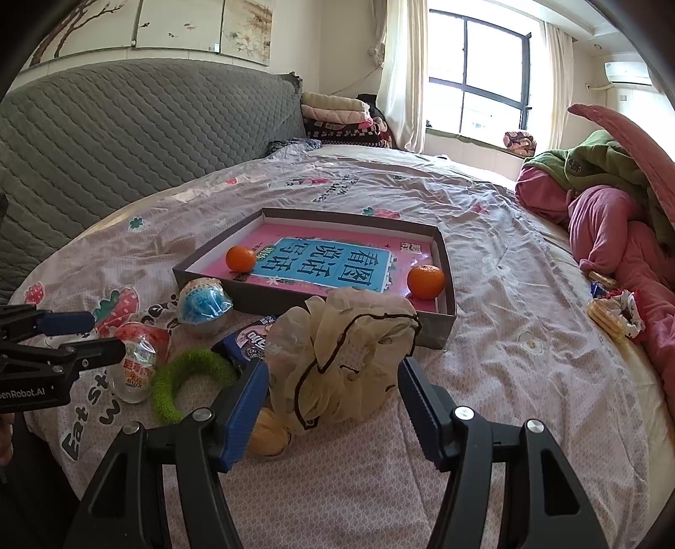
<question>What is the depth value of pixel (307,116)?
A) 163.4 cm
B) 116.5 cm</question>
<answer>A</answer>
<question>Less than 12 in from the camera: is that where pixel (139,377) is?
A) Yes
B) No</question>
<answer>A</answer>
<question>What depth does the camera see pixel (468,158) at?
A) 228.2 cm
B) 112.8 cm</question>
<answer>A</answer>
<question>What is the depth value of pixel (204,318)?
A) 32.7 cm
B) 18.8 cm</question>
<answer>B</answer>
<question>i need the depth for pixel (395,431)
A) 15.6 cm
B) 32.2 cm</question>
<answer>A</answer>
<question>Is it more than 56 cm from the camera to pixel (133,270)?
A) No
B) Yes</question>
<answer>A</answer>
